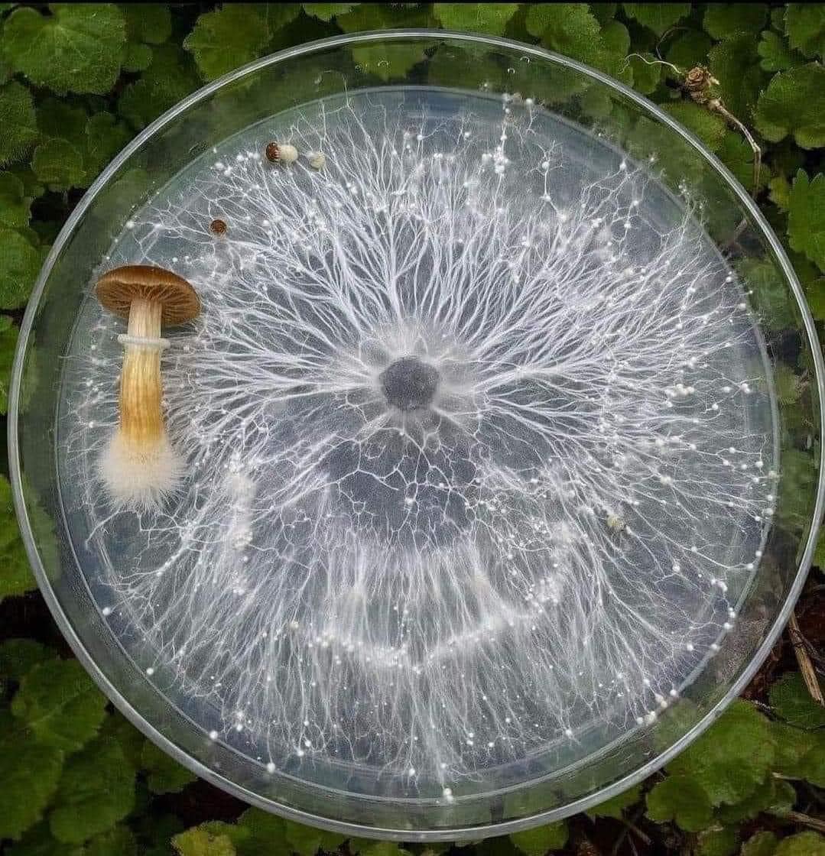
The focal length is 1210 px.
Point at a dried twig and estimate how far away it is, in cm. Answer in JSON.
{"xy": [710, 102], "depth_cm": 15.0}
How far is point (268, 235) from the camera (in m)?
0.14
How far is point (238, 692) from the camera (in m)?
0.14
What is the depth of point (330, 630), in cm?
14.1
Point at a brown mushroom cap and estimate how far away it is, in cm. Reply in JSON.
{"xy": [148, 290], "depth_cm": 13.6}
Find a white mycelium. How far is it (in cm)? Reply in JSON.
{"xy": [436, 457], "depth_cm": 14.2}
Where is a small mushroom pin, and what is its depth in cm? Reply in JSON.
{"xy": [141, 383], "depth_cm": 13.7}
